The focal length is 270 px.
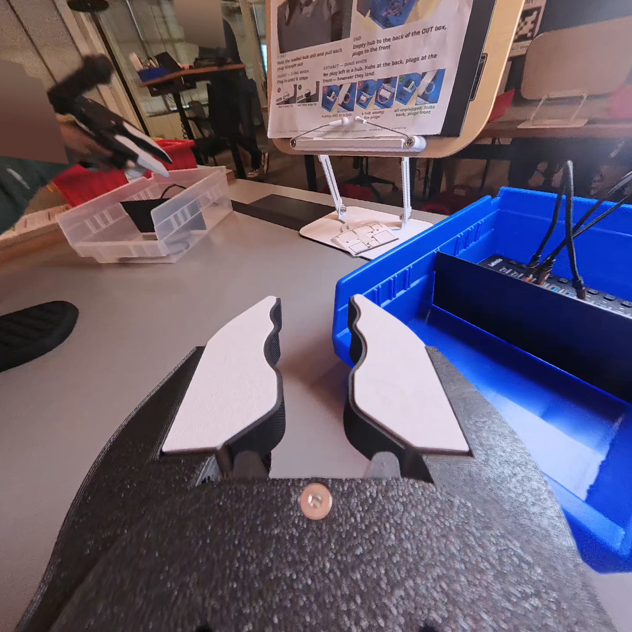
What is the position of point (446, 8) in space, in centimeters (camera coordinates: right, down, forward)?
(13.9, -32.6, 28.1)

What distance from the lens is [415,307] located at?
31.0 centimetres

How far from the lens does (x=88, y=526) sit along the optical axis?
0.050 m

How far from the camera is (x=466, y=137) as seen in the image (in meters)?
0.310

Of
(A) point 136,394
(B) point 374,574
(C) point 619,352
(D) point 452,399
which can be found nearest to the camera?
(B) point 374,574

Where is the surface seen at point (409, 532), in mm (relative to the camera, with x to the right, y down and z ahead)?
(16, 37, 46)

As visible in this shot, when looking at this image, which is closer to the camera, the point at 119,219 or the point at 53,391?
the point at 53,391

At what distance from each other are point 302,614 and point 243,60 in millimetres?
6915

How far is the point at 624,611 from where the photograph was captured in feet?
0.462

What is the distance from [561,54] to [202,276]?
5.338ft

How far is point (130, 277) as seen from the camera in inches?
19.24

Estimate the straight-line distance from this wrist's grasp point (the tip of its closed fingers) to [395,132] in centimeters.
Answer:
31.8

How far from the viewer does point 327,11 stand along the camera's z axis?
0.348m

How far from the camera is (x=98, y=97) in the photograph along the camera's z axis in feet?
15.761

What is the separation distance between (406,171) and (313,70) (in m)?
0.195

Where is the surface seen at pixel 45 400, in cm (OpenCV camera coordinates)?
(-30.4, 9.5, 29.8)

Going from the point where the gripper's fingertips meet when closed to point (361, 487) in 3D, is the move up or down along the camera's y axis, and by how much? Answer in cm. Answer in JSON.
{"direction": "down", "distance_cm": 4.2}

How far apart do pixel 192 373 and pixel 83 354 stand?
37.8cm

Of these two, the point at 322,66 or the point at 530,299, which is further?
the point at 322,66

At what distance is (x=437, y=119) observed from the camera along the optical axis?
1.021 ft

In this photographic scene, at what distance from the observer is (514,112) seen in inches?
53.88

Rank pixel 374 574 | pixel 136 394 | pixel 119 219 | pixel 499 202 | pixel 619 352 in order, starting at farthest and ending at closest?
pixel 119 219 > pixel 499 202 > pixel 136 394 > pixel 619 352 > pixel 374 574

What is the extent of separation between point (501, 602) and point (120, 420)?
325 mm

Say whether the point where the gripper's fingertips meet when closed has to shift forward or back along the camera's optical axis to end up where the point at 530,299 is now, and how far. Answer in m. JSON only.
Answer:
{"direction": "forward", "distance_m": 0.089}

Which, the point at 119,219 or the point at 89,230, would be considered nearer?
the point at 89,230

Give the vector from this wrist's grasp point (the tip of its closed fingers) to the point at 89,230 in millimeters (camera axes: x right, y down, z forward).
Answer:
(-458, -165, 393)

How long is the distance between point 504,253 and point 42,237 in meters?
0.981
